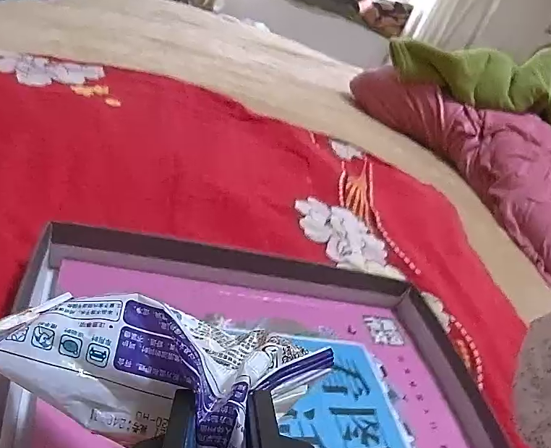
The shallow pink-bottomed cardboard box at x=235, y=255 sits 32.6 centimeters from the camera.
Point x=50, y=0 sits 97.9 centimeters from the camera.
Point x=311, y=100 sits 94.3 centimeters from the camera.
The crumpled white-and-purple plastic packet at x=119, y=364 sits 11.0 centimeters from the camera.
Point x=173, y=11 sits 133.4 centimeters from the camera.
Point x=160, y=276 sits 30.7 centimeters from the camera.
